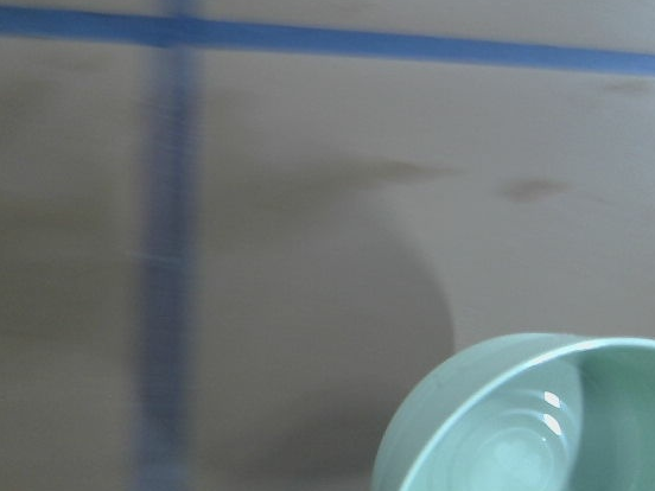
relative depth the surface at (508, 249) wrt the surface at (641, 431) (cm)	4.2
depth at the surface at (565, 292) (cm)	24.1
straight-line distance the surface at (641, 431) to the surface at (408, 276) (cm)	9.8
camera depth of the surface at (478, 153) (cm)	22.2
depth reading for the surface at (565, 93) (cm)	23.1
range the surface at (508, 249) to the surface at (565, 292) (cm)	3.6
